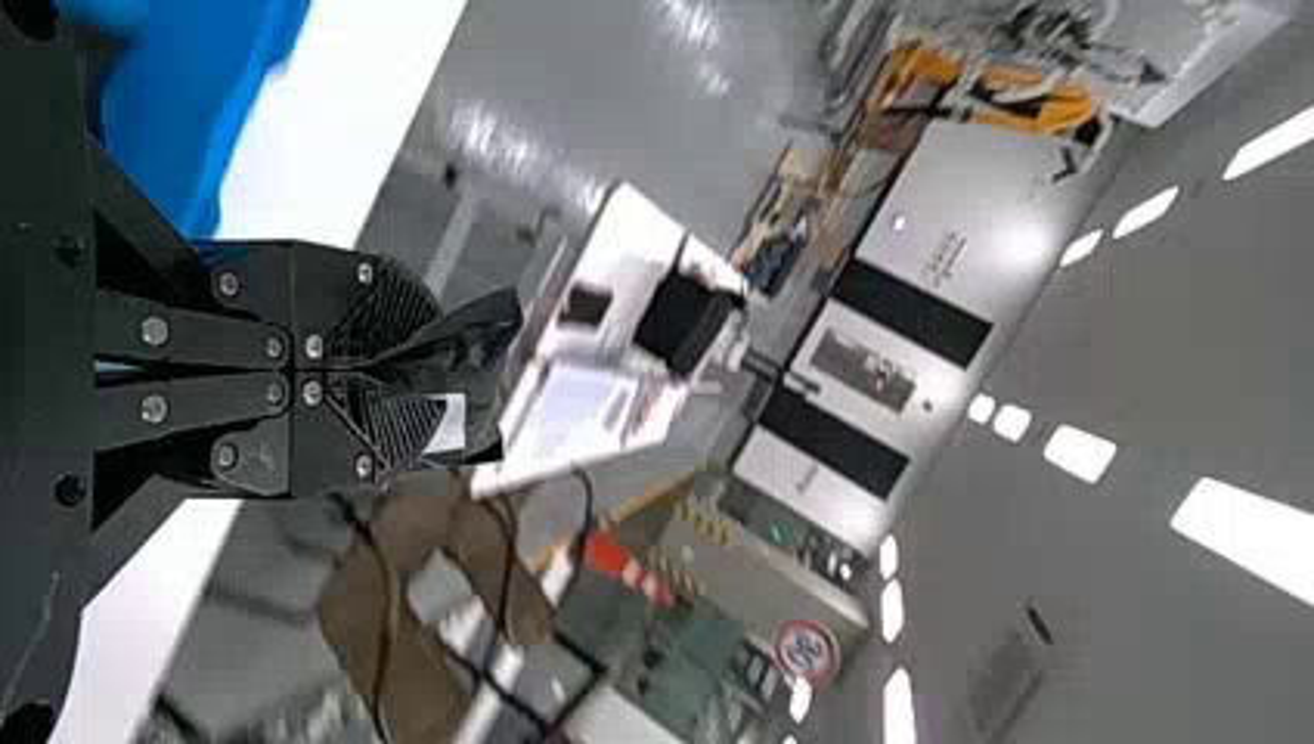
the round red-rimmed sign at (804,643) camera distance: 469.7 cm.
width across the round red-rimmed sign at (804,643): 41.5 cm.
